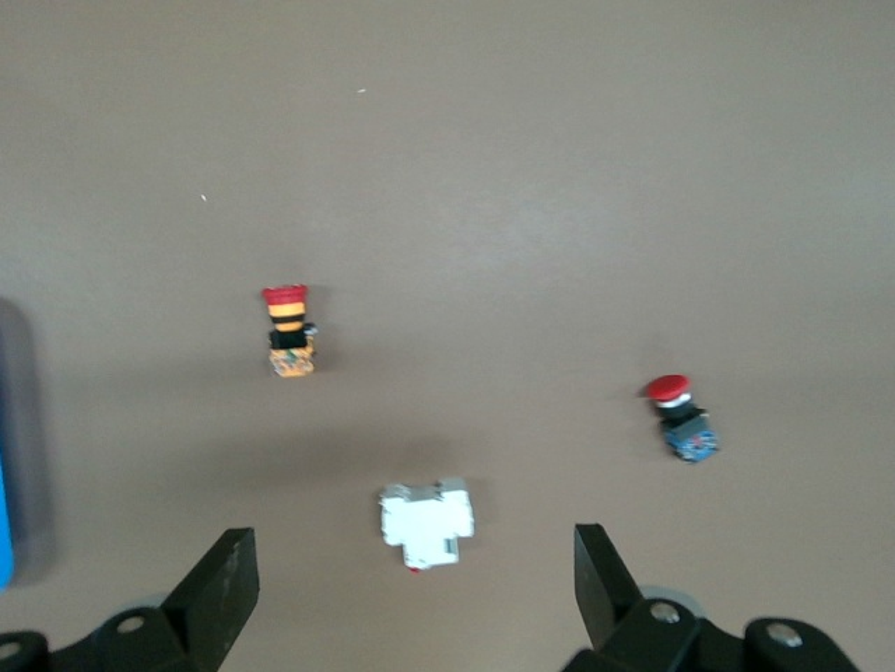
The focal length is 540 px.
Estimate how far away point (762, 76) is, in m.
0.492
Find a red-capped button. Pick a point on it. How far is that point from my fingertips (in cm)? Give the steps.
Where the fingertips would meet: at (414, 535), depth ≈ 16.4 cm
Red-capped button: at (666, 388), depth ≈ 49.4 cm
Forward = object depth − fingertip depth = 49.4 − 16.4 = 33.0 cm
Right of the fingertips ≈ 20.8 cm
Down from the fingertips ≈ -1.4 cm
Distance = √(forward² + right² + down²) = √(33.0² + 20.8² + (-1.4)²) = 39.0 cm
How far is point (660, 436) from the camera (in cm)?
52.1
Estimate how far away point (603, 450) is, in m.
0.519
